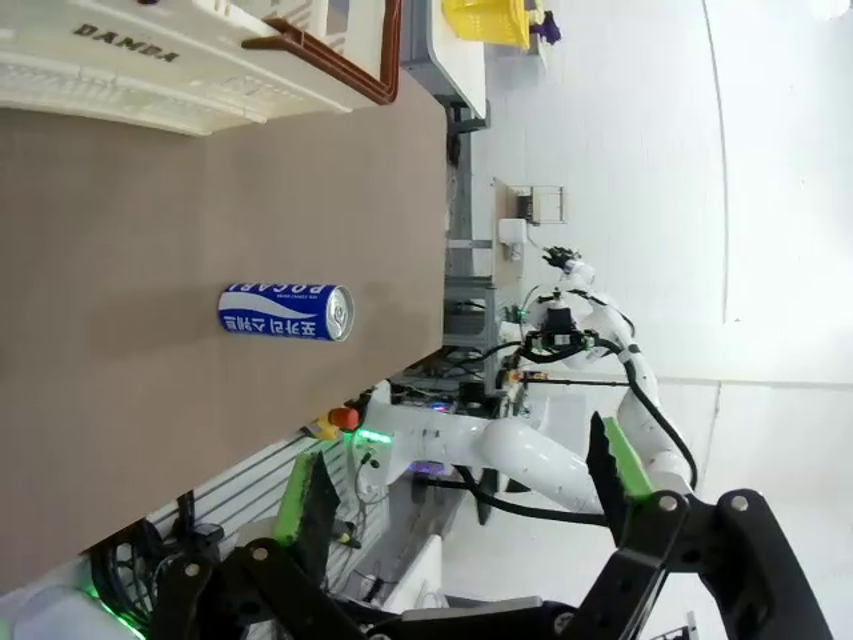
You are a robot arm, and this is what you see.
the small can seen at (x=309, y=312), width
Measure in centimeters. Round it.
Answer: 5 centimeters
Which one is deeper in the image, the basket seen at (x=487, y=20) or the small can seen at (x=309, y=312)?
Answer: the basket
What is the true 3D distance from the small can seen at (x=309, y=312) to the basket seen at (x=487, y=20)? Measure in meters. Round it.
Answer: 1.04 meters
